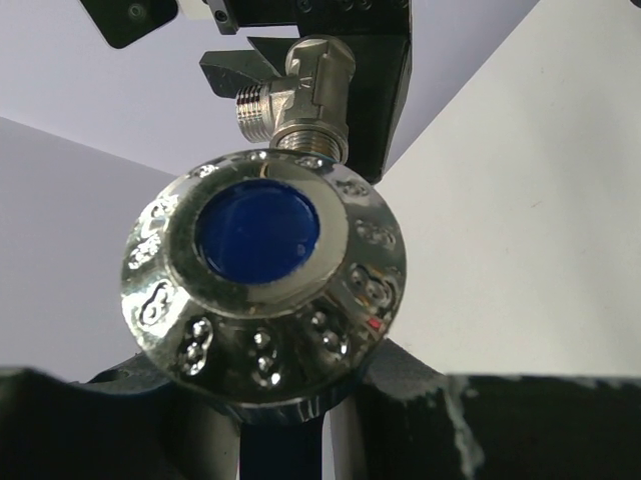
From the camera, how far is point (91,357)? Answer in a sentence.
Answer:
From the viewpoint of this photo, point (91,357) is 26.5 in away.
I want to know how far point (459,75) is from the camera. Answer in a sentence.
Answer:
The camera is separated from point (459,75) by 30.5 in.
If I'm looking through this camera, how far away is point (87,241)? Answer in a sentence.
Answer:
Along the camera's viewing axis, point (87,241) is 30.4 in out.
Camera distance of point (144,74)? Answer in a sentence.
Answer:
The range from the camera to point (144,74) is 30.1 in.
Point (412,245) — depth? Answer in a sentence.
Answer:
The camera sees point (412,245) at a depth of 29.6 in.
